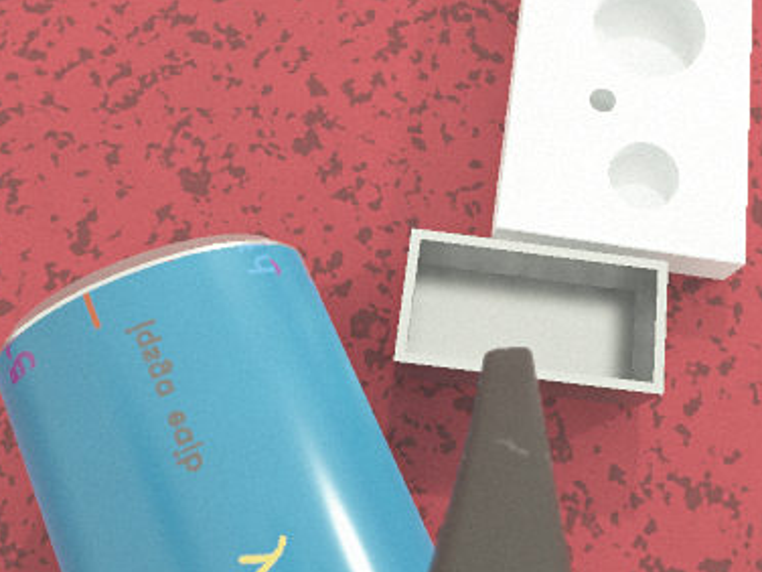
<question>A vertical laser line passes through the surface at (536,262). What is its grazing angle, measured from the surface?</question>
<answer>1 deg</answer>
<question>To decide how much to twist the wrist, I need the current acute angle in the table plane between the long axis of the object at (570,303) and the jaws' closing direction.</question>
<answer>7 deg</answer>
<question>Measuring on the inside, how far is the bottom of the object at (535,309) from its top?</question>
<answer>0.9 inches</answer>
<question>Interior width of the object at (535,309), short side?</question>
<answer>1.2 inches</answer>
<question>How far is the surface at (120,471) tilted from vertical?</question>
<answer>70 deg</answer>
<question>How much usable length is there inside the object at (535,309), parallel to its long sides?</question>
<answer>2.6 inches</answer>
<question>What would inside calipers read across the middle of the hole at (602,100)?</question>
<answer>0.3 inches</answer>
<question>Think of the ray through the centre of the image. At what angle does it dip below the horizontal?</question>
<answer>75 deg</answer>
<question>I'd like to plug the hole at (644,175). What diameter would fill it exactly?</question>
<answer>0.8 inches</answer>
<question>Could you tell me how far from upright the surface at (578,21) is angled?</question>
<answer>90 deg</answer>
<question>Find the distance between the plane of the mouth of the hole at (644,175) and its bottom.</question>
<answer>0.3 inches</answer>
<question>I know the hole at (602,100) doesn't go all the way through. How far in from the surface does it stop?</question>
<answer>0.3 inches</answer>
